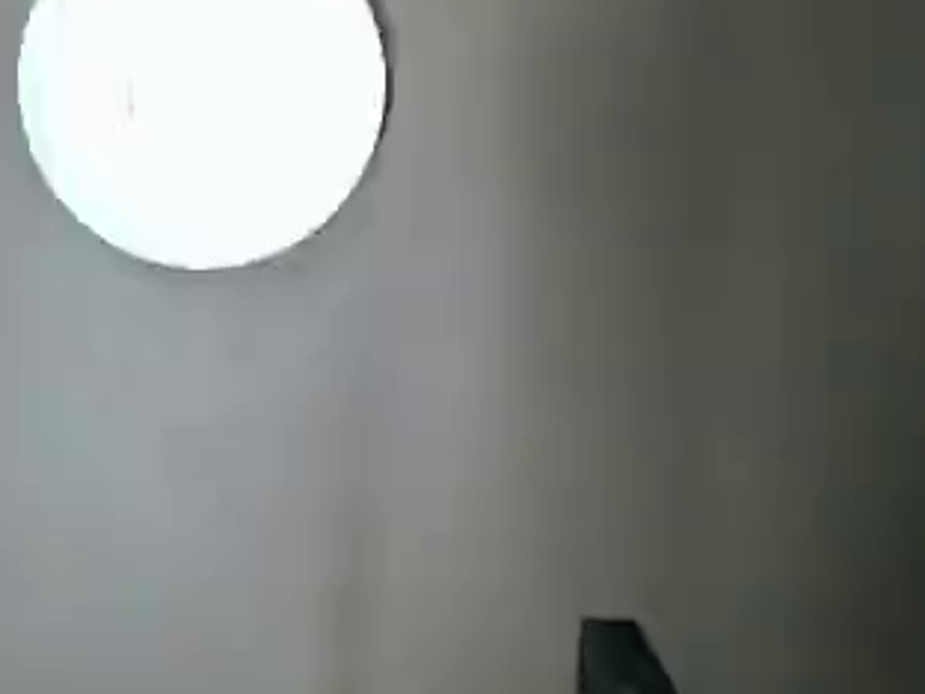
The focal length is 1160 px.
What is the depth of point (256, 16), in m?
0.585
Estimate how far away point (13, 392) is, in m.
0.625
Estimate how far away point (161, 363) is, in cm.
61.9
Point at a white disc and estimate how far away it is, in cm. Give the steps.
Location: (200, 54)
Opposite edges: (19, 83), (386, 83)
Size in pixels = 386 - 19 = 367 px
Real size ≈ 18.8 cm
Distance = focal length × real size / size in pixels = 1160 × 18.8 / 367 = 59.4 cm
